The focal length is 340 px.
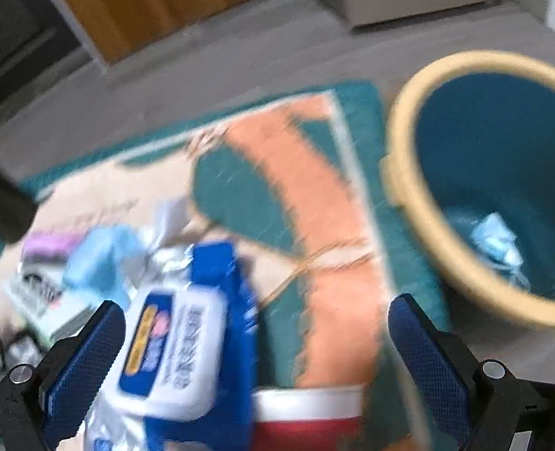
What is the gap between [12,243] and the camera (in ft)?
1.074

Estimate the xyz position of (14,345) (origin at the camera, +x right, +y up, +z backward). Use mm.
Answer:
(-236, -114, -221)

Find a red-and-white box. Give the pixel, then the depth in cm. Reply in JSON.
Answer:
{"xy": [307, 416], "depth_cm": 15.4}

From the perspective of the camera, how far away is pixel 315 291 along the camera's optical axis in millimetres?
224

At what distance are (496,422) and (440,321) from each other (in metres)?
0.152

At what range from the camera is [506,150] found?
12.68 inches

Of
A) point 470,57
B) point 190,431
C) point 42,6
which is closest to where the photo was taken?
point 190,431

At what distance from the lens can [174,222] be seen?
0.780ft

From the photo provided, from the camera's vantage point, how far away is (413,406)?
16.8cm

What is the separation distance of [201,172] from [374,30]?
682 millimetres

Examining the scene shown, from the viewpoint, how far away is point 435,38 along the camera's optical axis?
2.166 ft

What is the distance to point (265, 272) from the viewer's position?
0.240 meters

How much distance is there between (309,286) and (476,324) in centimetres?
29.9

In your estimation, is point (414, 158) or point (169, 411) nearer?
point (169, 411)

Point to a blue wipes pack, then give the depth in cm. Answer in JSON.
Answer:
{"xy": [187, 356], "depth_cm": 17.6}

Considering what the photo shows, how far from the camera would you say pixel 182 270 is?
9.28 inches

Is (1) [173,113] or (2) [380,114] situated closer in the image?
(2) [380,114]

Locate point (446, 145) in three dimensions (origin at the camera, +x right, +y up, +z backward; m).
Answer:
(0.185, 0.085, -0.324)

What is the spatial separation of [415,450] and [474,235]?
35.2cm
